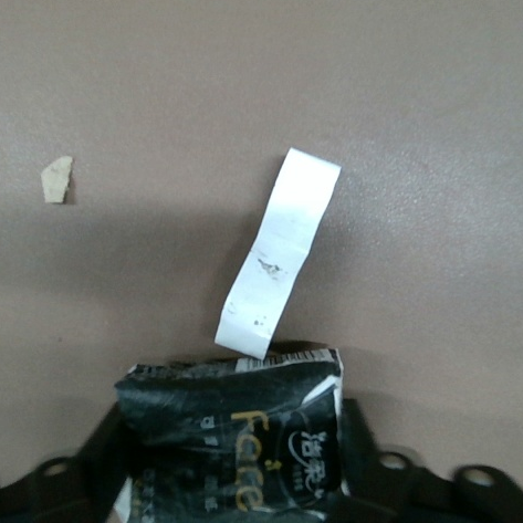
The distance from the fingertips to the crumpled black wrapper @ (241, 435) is 32 mm.
